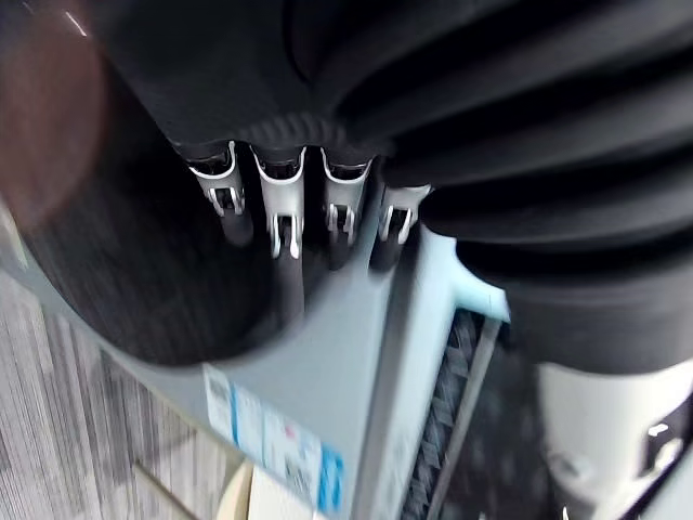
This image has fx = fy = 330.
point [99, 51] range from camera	12.8 centimetres.
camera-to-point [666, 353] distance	7.7 centimetres.
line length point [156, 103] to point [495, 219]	8.5 centimetres.
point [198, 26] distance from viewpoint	6.7 centimetres.
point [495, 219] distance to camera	6.6 centimetres.
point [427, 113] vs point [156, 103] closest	Point [427, 113].
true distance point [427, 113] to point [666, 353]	7.9 centimetres.
